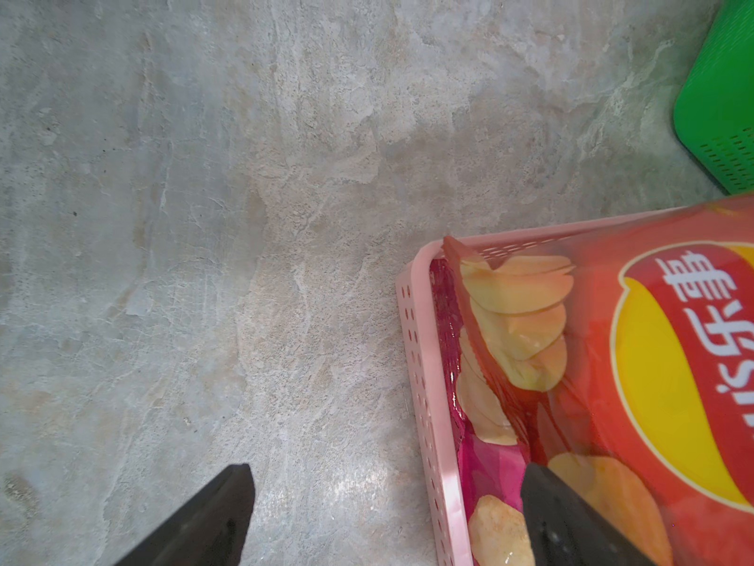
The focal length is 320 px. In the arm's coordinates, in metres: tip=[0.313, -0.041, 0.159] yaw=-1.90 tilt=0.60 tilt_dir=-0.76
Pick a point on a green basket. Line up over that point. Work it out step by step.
Green basket: pixel (748, 124)
Spot straight below the gripper: (336, 380)
Error right in the picture ~ 0.343 m
Error up in the picture ~ 0.201 m
Picture right, in the arm's axes = (cos(yaw), sin(yaw)) = (cos(-1.90), sin(-1.90)) = (-0.323, -0.946)
Picture up, in the arm's axes = (-sin(yaw), cos(yaw)) = (0.946, -0.323)
Move = error right * picture right + error up * picture up = 0.343 * (-0.323, -0.946) + 0.201 * (0.946, -0.323) = (0.079, -0.389) m
Goal = tip + move = (0.313, -0.041) + (0.079, -0.389) = (0.392, -0.430) m
Distance to move = sqrt(0.079**2 + (-0.389)**2) = 0.397 m
Lined up before the move (within 0.02 m)? 0.397 >= 0.02, so no
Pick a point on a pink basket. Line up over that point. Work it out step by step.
Pink basket: pixel (415, 313)
Spot straight below the gripper: (336, 380)
Error right in the picture ~ 0.033 m
Error up in the picture ~ 0.046 m
Picture right, in the arm's axes = (cos(yaw), sin(yaw)) = (cos(-1.90), sin(-1.90)) = (-0.323, -0.946)
Picture up, in the arm's axes = (-sin(yaw), cos(yaw)) = (0.946, -0.323)
Move = error right * picture right + error up * picture up = 0.033 * (-0.323, -0.946) + 0.046 * (0.946, -0.323) = (0.033, -0.046) m
Goal = tip + move = (0.313, -0.041) + (0.033, -0.046) = (0.346, -0.087) m
Distance to move = sqrt(0.033**2 + (-0.046)**2) = 0.057 m
Lined up before the move (within 0.02 m)? 0.057 >= 0.02, so no
